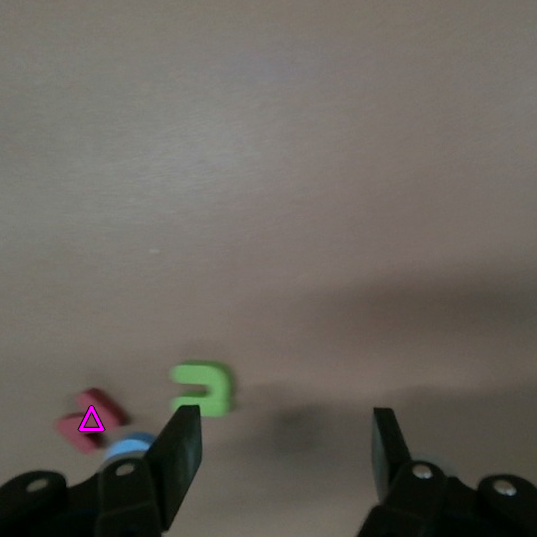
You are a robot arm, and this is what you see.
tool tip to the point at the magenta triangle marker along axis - 0.030 m
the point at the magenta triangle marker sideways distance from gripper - Left by 0.091 m
